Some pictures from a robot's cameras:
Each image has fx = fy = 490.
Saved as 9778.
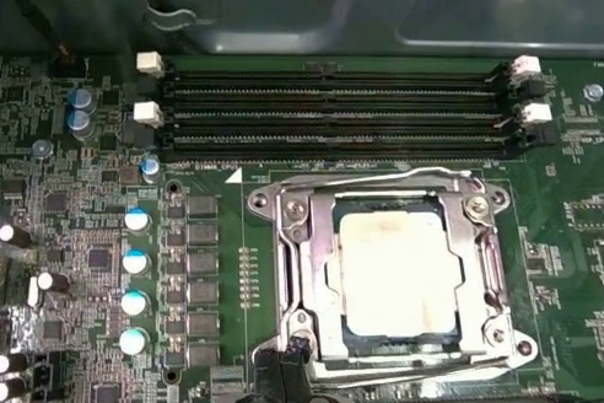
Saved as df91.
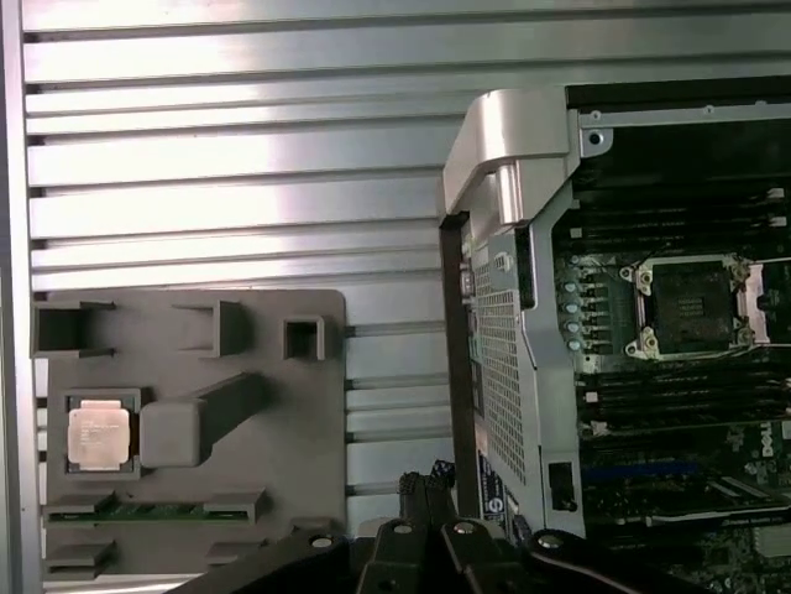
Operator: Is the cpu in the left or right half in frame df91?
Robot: Left.
